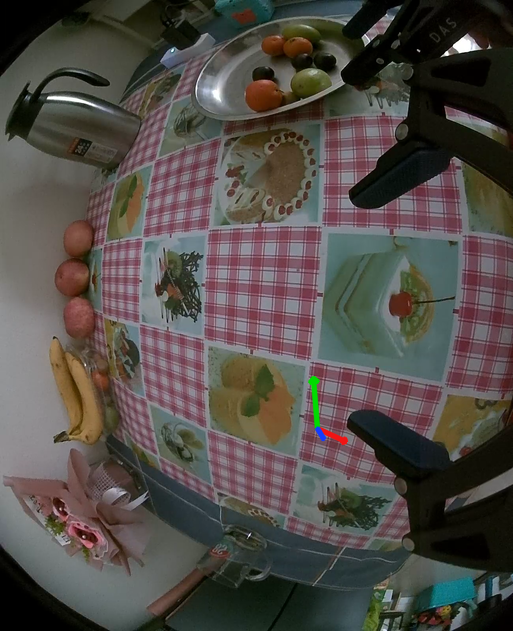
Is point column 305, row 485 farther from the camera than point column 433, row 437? Yes
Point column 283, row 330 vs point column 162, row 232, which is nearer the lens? point column 283, row 330
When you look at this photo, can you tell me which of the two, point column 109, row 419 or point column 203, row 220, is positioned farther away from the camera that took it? point column 109, row 419
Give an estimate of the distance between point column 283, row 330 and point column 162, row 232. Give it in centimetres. 20.3
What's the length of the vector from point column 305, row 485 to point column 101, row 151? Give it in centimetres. 59.6
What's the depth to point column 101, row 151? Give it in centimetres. 26.8
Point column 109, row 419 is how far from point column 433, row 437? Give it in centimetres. 51.8
